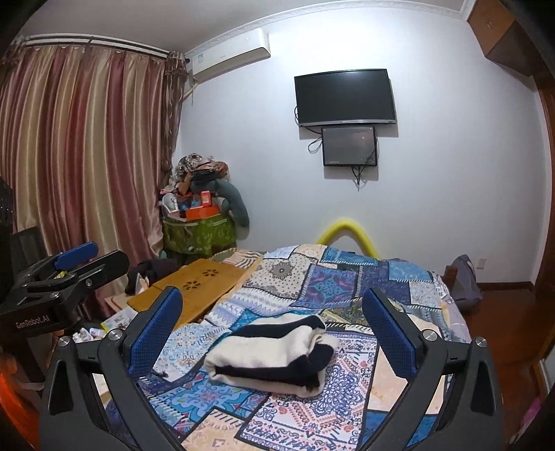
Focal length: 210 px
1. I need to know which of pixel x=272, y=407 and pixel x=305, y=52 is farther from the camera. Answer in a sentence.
The farther one is pixel x=305, y=52.
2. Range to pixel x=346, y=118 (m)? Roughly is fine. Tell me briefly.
Close to 1.3 metres.
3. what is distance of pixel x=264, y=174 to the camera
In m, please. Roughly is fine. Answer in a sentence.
Pixel x=264, y=174 sits about 1.8 metres away.
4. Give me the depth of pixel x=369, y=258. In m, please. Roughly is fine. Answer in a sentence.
The camera is 0.8 metres from pixel x=369, y=258.
